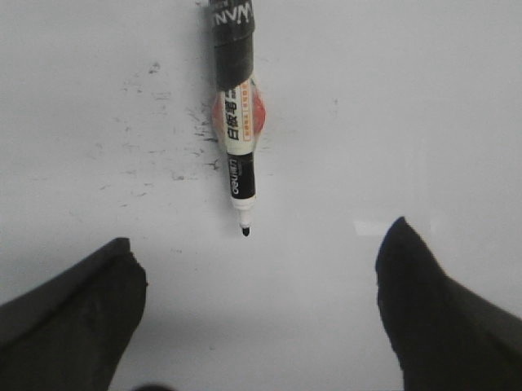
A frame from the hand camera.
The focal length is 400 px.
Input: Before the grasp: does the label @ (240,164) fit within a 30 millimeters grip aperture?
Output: yes
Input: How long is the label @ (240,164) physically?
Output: Probably 25 millimeters.
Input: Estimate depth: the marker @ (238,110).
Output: Looks like 204 millimeters.
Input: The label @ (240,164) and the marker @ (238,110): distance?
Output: Looks like 31 millimeters.
